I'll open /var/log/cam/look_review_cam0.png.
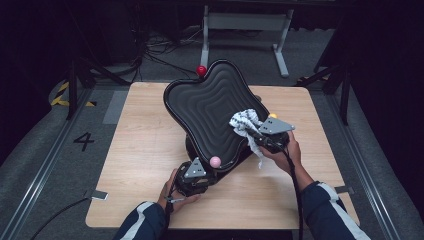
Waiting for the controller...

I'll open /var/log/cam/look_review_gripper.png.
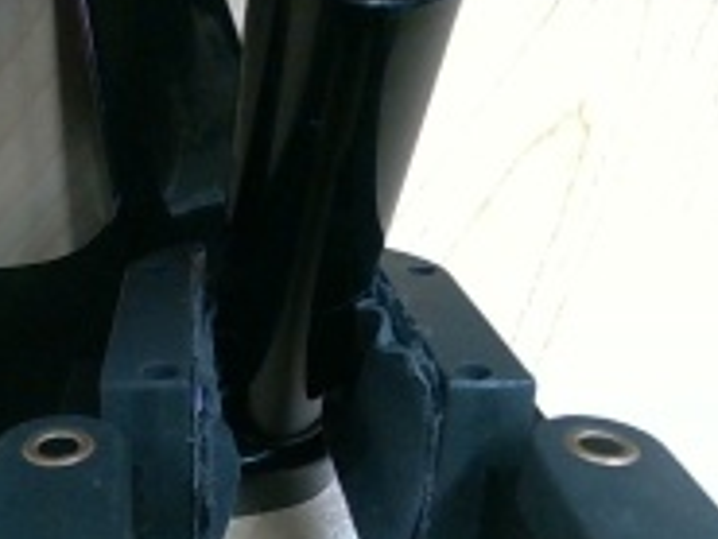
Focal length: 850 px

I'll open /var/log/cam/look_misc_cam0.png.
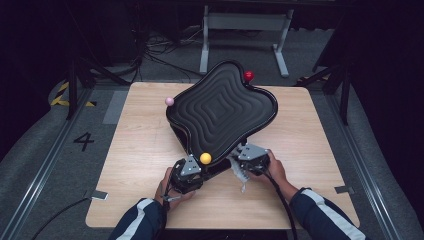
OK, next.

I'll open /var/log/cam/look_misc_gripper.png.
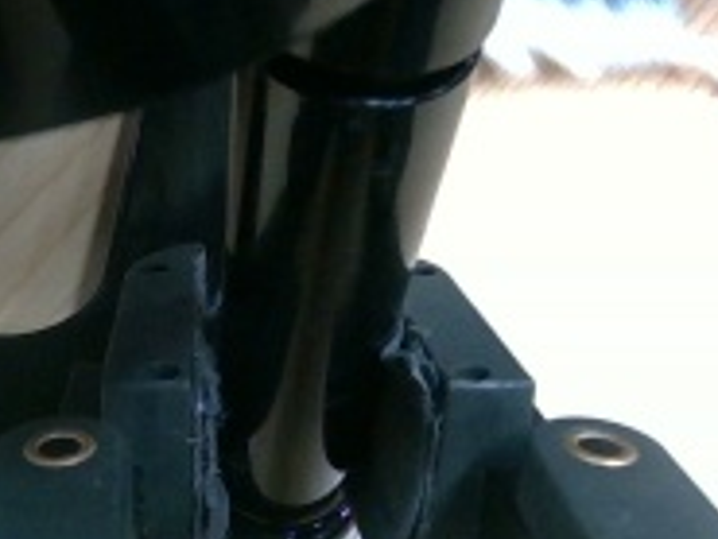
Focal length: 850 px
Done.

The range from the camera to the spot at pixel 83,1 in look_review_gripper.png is 16.4 centimetres.
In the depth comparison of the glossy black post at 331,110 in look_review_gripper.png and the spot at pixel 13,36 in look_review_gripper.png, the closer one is the glossy black post at 331,110 in look_review_gripper.png.
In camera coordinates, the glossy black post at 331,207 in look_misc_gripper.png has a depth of 7.1 centimetres.
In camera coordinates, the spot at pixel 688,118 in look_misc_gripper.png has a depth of 17.8 centimetres.
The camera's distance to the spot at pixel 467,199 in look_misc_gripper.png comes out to 15.7 centimetres.
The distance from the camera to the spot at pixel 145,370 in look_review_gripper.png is 7.7 centimetres.
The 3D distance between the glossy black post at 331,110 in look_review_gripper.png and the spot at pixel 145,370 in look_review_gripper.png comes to 2.9 centimetres.
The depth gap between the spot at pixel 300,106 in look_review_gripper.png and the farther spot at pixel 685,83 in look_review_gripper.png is 11.8 centimetres.
